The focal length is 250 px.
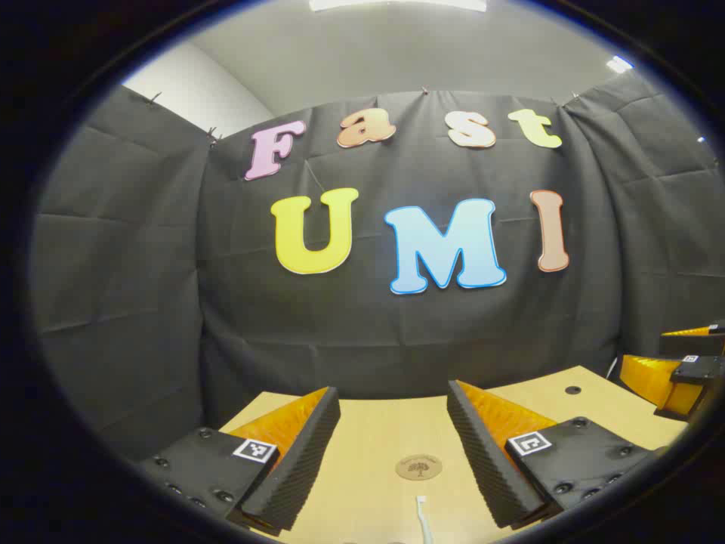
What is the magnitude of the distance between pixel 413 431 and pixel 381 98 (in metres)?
1.40

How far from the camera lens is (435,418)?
0.56 meters

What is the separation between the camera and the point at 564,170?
0.60 metres

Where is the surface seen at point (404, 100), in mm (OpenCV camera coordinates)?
(152, -845, 769)

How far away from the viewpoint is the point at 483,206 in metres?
0.67

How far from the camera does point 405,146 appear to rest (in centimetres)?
75.7

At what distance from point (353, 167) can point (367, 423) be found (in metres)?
0.96

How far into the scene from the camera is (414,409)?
0.63 m

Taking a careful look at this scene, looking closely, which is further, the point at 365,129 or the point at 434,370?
the point at 365,129

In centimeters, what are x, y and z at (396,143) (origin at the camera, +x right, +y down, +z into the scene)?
(11.5, -54.7, 76.9)

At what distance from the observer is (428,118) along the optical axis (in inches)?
28.78

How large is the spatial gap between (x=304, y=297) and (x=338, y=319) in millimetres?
142

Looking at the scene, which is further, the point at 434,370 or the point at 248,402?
the point at 248,402

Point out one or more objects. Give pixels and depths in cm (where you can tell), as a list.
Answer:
- black cloth wall [387, 317]: 74.0 cm
- wooden desktop [372, 446]: 45.4 cm
- small round wooden coaster [418, 467]
- white toothbrush [422, 518]

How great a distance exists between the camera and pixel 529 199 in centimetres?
63.9

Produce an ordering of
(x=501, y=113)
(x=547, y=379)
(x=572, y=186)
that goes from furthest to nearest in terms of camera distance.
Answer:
1. (x=501, y=113)
2. (x=572, y=186)
3. (x=547, y=379)

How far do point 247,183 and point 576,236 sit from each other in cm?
132.3

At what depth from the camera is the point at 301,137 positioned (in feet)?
2.75
